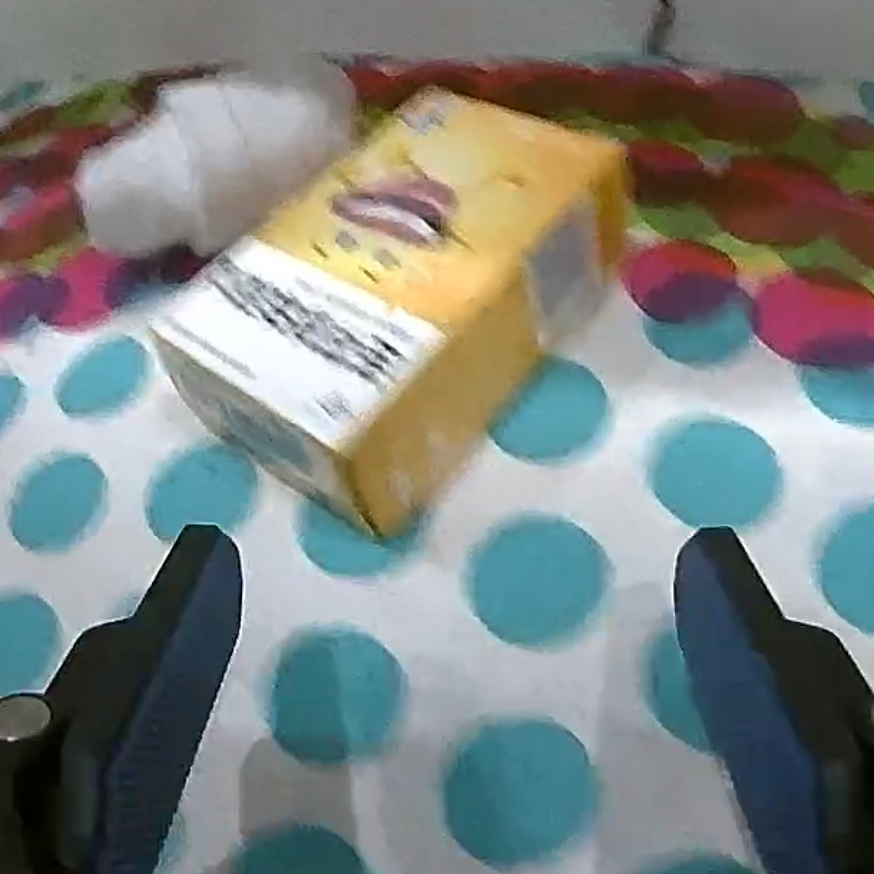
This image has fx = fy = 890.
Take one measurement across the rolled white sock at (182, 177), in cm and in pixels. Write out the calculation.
Physical span ≈ 7.1 cm
Endpoints: (97, 247), (325, 61)
Span in the image = √((325 − 97)² + (247 − 61)²) = 294 px
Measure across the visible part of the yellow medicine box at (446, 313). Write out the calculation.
Physical span ≈ 5.8 cm
Endpoints: (299, 191), (526, 379)
Span in the image = √((526 − 299)² + (379 − 191)²) = 295 px
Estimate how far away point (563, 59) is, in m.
0.251
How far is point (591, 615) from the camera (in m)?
0.134
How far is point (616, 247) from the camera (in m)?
0.180
